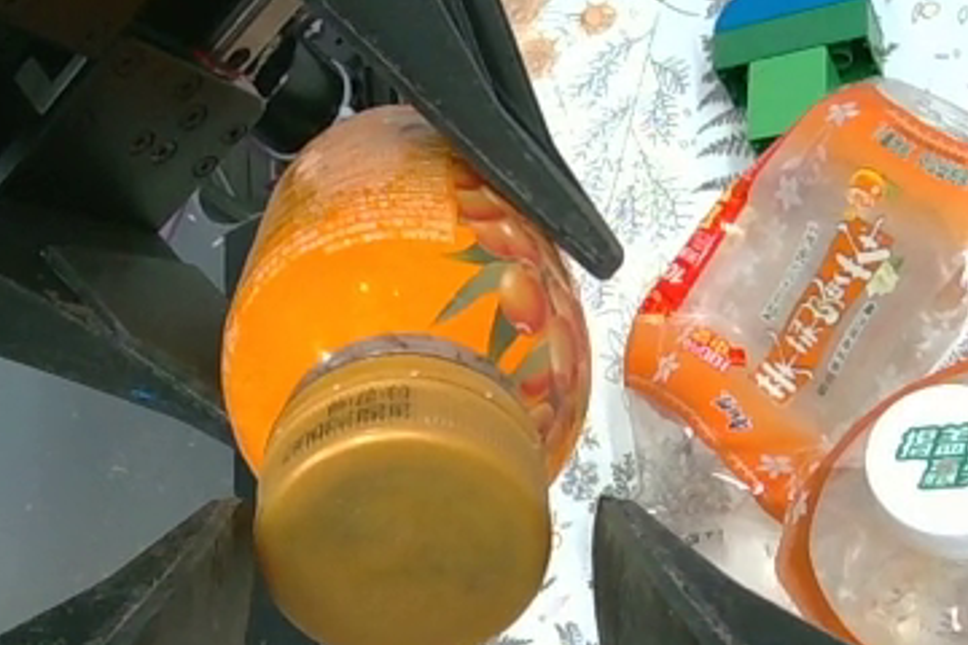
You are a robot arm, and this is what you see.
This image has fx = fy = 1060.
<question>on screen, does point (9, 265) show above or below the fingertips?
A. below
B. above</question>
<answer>B</answer>
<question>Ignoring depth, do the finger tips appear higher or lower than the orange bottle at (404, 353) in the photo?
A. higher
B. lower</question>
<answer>B</answer>
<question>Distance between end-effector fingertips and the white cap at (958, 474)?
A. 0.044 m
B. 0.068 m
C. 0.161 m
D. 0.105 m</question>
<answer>D</answer>
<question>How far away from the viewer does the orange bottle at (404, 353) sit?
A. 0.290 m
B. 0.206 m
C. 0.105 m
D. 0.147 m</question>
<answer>D</answer>
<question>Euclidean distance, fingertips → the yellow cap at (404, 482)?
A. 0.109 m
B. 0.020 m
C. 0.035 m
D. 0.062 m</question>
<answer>B</answer>
